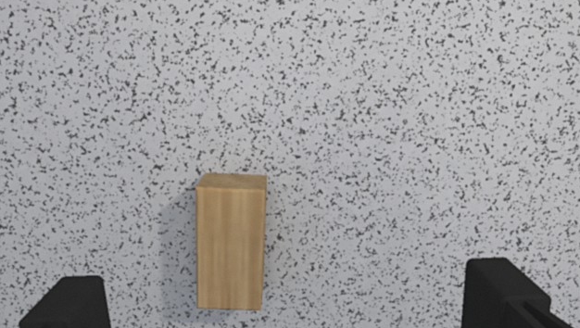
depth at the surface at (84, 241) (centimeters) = 23
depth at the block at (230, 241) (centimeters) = 20
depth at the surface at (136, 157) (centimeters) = 22
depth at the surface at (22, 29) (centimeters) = 21
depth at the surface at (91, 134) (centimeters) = 22
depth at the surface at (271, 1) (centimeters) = 21
